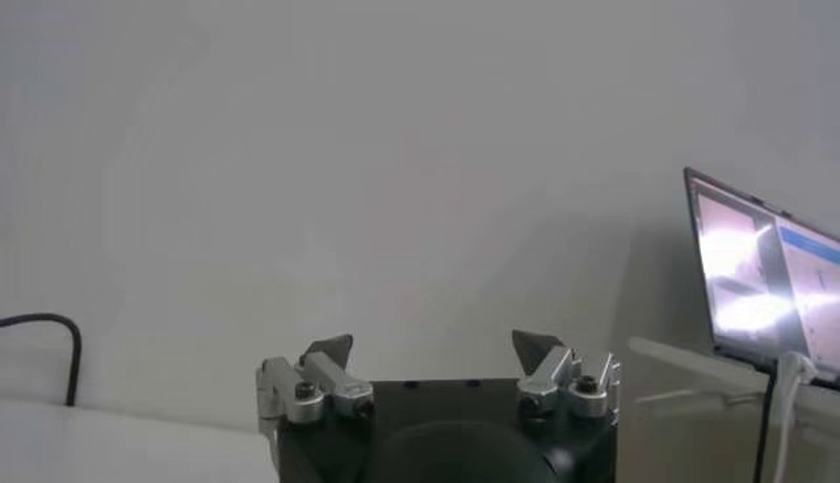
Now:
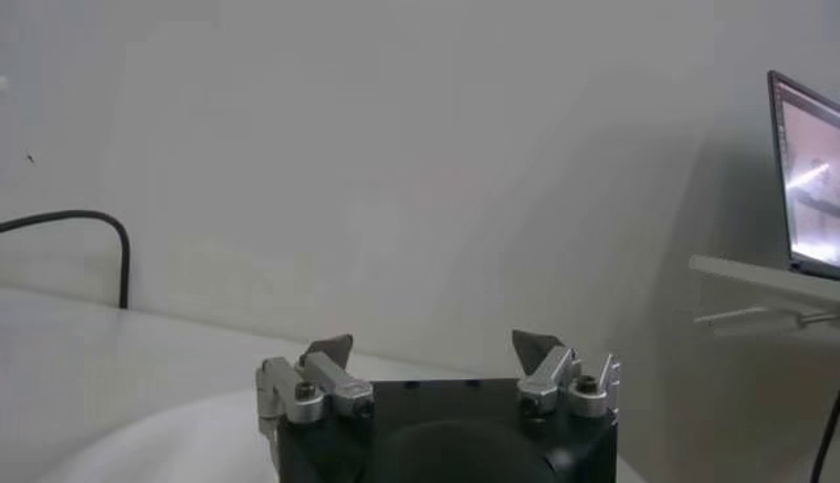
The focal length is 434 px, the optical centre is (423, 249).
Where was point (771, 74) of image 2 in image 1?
[686, 170]
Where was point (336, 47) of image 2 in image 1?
[293, 153]
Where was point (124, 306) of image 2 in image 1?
[71, 404]
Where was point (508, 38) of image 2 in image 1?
[452, 142]
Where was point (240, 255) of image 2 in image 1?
[195, 348]
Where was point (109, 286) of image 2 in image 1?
[56, 386]
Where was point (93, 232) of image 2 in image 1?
[45, 331]
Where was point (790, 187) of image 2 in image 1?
[709, 272]
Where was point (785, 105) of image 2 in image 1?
[701, 198]
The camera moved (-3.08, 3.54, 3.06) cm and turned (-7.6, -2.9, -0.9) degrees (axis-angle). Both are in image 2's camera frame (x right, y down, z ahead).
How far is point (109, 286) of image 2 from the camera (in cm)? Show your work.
In image 1: (56, 386)
Lens distortion: small
Corrected for the turn = (56, 386) rotated by (7.6, 2.9, 0.9) degrees = (101, 316)
Shift in y = 316 - 286 = 30 px
Pixels from centre = 316 - 249 = 67 px
Depth = (focal length * move down - pixels from centre * move ahead) / shift = (434 * 3.54 - 67 * 3.06) / 30 = (1536.36 - 205.02) / 30 = 1331.34 / 30 = 44.4 cm
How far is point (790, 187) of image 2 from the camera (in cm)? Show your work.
In image 1: (709, 272)
Lens distortion: small
Corrected for the turn = (709, 272) rotated by (7.6, 2.9, 0.9) degrees = (742, 219)
Shift in x = 742 - 790 = -48 px
Pixels from centre = 742 - 423 = 319 px
Depth = (focal length * move right - pixels from centre * move ahead) / shift = (434 * (-3.08) - 319 * 3.06) / (-48) = (-1336.72 - 976.14) / (-48) = -2312.86 / (-48) = 48.2 cm
